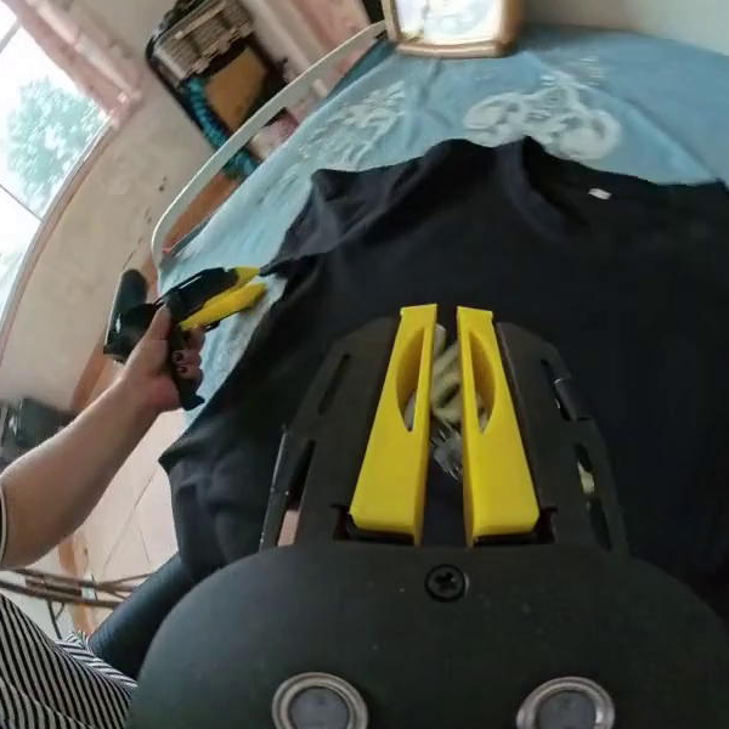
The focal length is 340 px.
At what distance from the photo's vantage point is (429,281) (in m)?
0.383

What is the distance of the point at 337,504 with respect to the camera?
0.068 m

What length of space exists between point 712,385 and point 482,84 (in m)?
0.649

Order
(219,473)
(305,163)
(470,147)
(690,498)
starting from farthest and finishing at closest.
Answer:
(305,163)
(219,473)
(470,147)
(690,498)

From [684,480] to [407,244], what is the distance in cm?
39.9

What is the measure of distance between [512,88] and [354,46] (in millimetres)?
619

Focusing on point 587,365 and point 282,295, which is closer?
point 587,365

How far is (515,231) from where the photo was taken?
336 millimetres

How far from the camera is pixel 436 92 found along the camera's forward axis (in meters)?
0.553

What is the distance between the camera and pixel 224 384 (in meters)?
0.527

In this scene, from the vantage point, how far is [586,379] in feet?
0.823

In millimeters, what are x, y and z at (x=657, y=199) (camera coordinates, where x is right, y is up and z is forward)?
(305, 172, 240)

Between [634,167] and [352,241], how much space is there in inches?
15.61

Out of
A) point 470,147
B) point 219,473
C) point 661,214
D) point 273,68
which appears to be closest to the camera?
point 661,214

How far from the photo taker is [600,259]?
0.880 feet

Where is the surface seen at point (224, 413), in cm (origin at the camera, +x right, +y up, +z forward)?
(-21.3, -7.6, 50.5)

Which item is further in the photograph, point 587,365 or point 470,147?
point 470,147

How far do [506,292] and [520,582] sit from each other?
321 mm

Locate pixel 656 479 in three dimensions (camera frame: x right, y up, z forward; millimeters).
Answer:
(218, -100, 193)

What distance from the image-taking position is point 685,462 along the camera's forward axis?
7.12 inches

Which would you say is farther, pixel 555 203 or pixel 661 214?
pixel 555 203

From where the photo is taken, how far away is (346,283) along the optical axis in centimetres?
45.7

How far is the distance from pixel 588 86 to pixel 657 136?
0.575 ft
